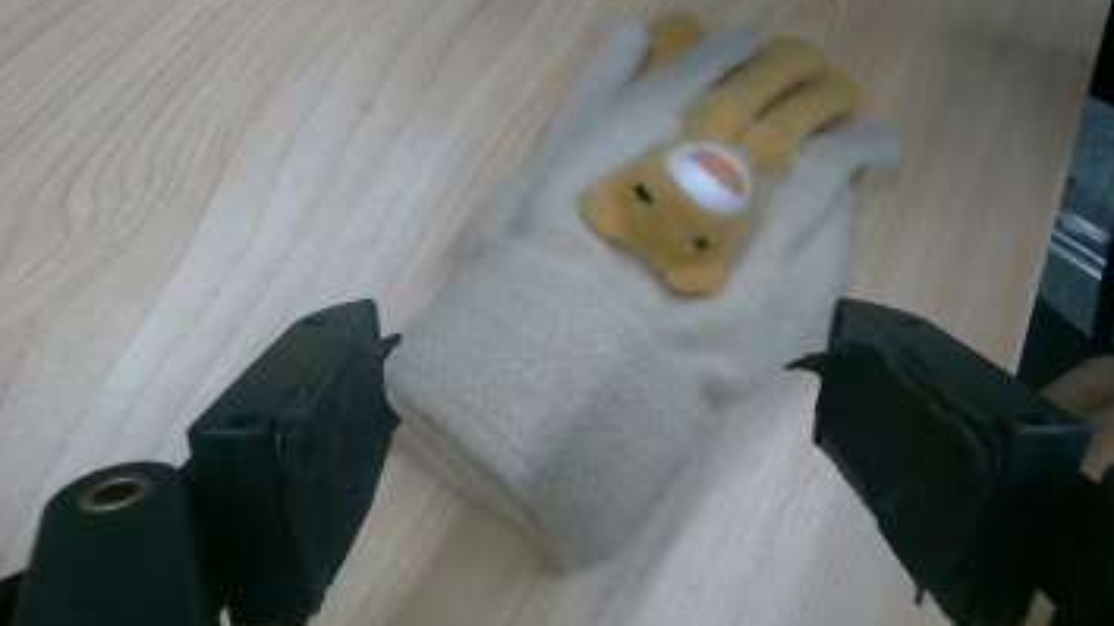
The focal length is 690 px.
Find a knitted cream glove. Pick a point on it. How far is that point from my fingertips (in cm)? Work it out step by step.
Where the fingertips would meet: at (590, 329), depth: about 10.8 cm
Knitted cream glove: at (568, 369), depth: about 15.8 cm
Forward = object depth - fingertip depth = 15.8 - 10.8 = 5.0 cm
Right of the fingertips: about -0.3 cm
Down from the fingertips: about 0.7 cm
Total distance = sqrt(forward^2 + right^2 + down^2) = sqrt(5.0^2 + (-0.3)^2 + 0.7^2) = 5.1 cm
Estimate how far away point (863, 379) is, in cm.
9.3
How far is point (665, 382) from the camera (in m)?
0.165
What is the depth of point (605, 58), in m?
0.244
